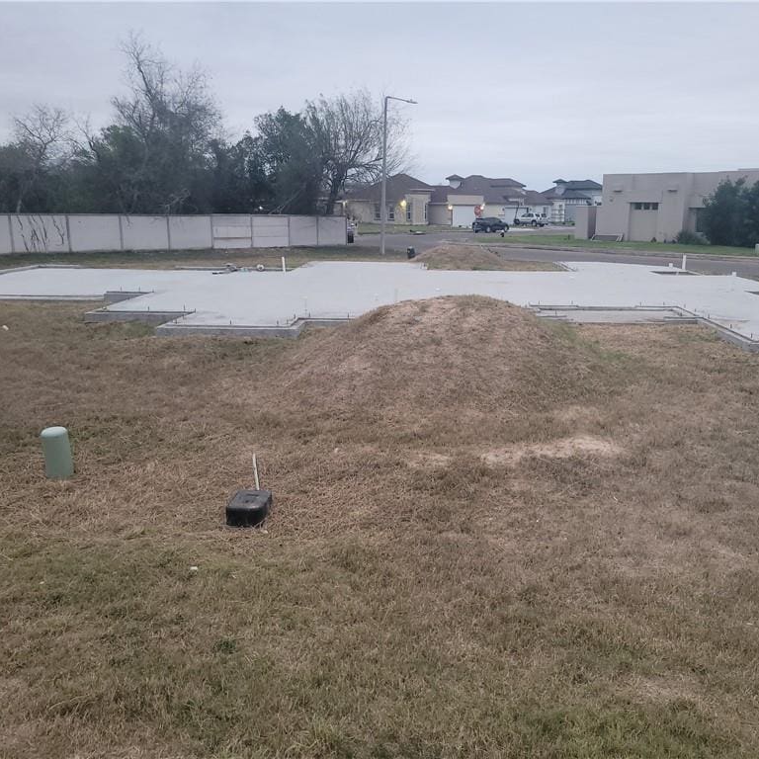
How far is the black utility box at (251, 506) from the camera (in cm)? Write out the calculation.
Opposite edges: (225, 508), (270, 508)
True span: about 32.4 cm
Span in the image = 270 - 225 = 45 px
Focal length: about 710 px
Distance = focal length * true span / span in the image = 710 * 32.4 / 45 = 511.2 cm
